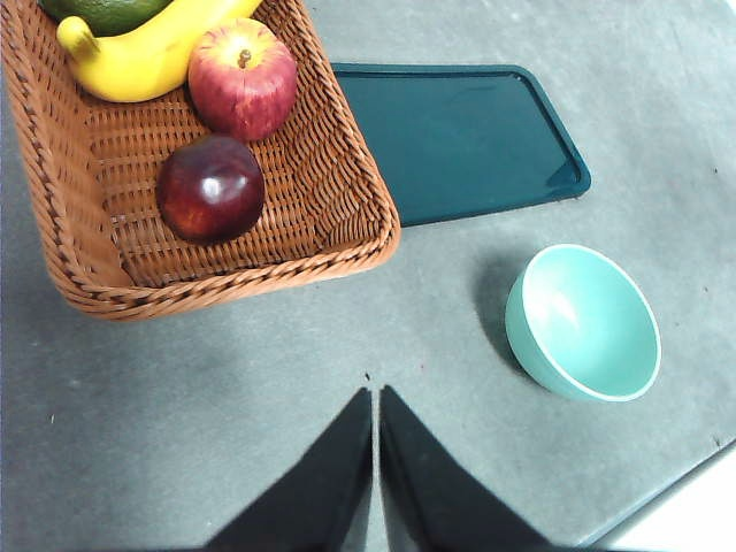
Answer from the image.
> For the green fruit near 119,20 to end up at the apple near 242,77, does it shift right or left?
right
> Which way, up or down in the image, would the apple have to slide to end up at the bowl near 581,324?
down
> If we moved the bowl near 581,324 instead of the camera, which way sideways would it need to go to be horizontally centred in the photo?
left
> Toward the bowl near 581,324: must the banana shift left or right in the frame?
right
> Is the bowl near 581,324 too wide for the robot's fingers, which open to 5 cm? (yes/no)
Yes
